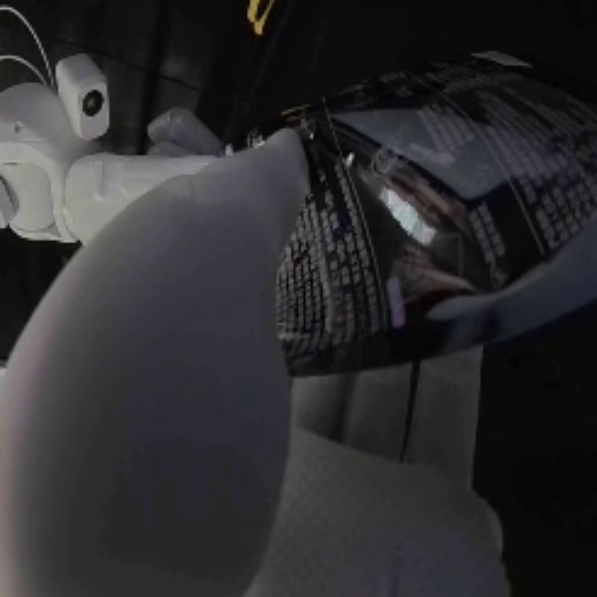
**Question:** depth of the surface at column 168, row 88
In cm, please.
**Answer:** Approximately 98.8 centimeters.

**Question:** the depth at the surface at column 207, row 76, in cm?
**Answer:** Depth: 102.5 centimeters.

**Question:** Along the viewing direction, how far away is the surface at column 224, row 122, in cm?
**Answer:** The surface at column 224, row 122 sits about 114.1 centimeters away.

